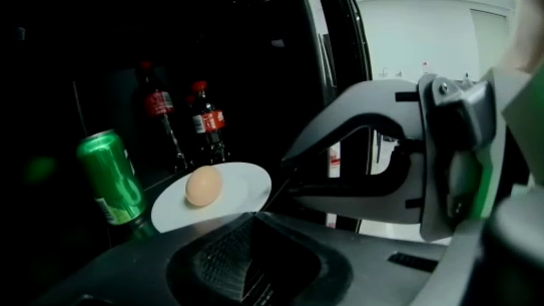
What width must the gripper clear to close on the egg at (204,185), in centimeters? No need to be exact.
4 centimeters
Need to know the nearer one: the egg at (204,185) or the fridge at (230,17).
The egg is closer to the camera.
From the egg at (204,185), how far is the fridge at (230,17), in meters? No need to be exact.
The distance is about 0.29 meters.
